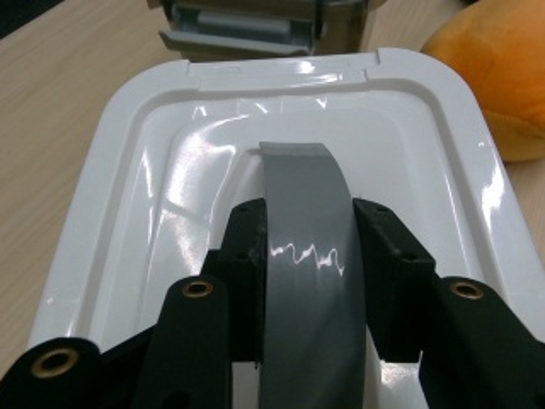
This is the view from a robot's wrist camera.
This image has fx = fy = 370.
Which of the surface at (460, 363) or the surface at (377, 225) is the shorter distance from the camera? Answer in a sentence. It's the surface at (460, 363).
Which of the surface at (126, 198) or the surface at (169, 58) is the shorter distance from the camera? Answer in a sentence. It's the surface at (126, 198).
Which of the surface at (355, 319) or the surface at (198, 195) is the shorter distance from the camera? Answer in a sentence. It's the surface at (355, 319).
